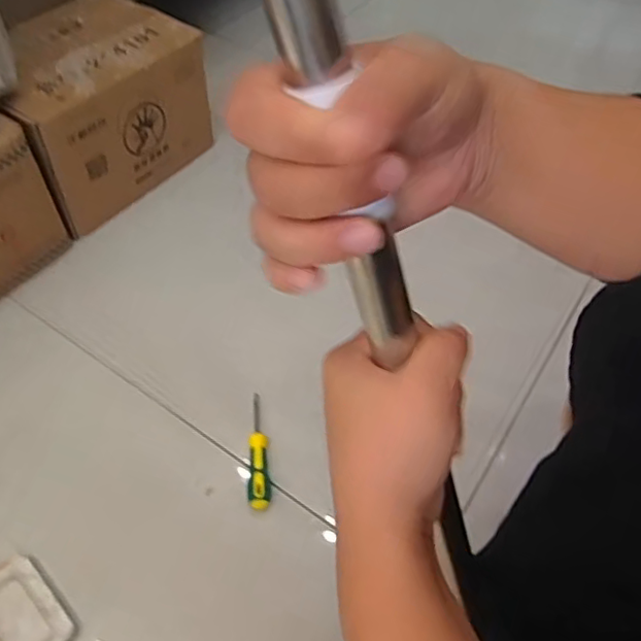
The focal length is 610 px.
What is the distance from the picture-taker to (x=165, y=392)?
32.93 inches

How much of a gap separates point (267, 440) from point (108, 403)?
22.6 cm

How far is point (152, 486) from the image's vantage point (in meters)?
0.750

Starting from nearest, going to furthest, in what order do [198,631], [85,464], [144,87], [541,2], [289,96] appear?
[289,96], [198,631], [85,464], [144,87], [541,2]

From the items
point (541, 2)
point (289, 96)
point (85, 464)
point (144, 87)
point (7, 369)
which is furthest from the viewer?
point (541, 2)

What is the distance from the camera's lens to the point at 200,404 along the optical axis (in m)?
0.827

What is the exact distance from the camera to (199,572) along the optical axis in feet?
2.323

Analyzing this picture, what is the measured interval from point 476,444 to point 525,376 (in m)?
0.114

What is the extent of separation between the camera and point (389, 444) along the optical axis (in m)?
0.244

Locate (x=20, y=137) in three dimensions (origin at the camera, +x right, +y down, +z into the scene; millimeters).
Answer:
(-407, -248, 810)

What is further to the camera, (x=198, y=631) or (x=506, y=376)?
(x=506, y=376)

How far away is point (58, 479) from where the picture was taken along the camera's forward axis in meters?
0.743

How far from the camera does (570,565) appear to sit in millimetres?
418

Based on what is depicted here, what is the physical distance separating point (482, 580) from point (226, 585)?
0.375m

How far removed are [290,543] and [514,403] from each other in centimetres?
34.2

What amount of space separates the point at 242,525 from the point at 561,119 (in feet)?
2.019

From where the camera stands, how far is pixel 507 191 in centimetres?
25.1

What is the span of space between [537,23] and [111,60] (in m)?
1.221

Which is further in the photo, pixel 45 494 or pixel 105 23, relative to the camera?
pixel 105 23

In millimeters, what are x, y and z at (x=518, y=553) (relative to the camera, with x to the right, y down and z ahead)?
(137, 161, 429)

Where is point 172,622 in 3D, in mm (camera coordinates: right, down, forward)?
(-161, 328, 674)

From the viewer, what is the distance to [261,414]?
0.803 m
